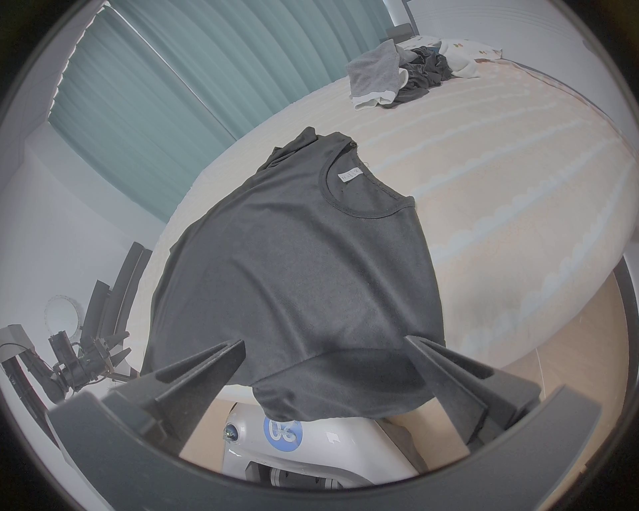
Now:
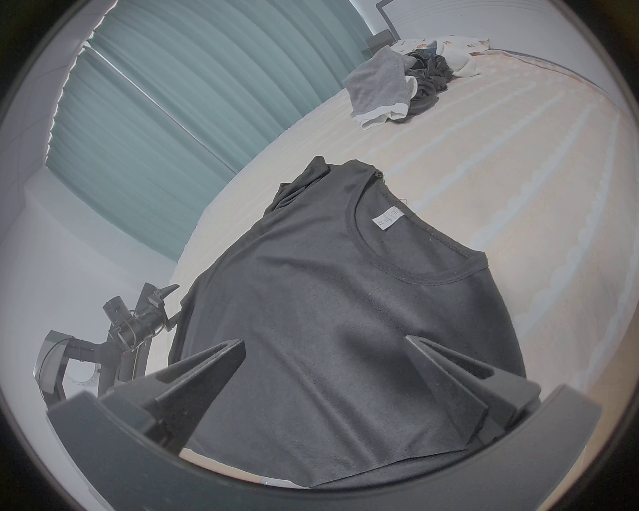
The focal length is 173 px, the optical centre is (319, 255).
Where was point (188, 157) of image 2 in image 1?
[191, 119]
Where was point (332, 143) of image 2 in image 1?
[327, 119]
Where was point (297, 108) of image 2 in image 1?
[306, 85]
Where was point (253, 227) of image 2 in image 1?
[245, 182]
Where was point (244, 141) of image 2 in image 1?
[248, 109]
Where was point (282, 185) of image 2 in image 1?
[275, 148]
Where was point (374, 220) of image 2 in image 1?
[339, 175]
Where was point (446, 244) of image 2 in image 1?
[388, 193]
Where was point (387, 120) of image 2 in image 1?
[377, 104]
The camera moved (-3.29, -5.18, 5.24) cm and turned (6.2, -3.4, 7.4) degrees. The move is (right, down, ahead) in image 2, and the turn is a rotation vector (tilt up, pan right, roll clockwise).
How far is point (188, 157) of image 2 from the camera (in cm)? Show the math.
In image 1: (191, 119)
Lens distortion: too large to triangulate
Depth ≈ 121.4 cm
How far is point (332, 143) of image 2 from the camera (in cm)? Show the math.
In image 1: (327, 119)
Lens distortion: too large to triangulate
Depth ≈ 39.6 cm
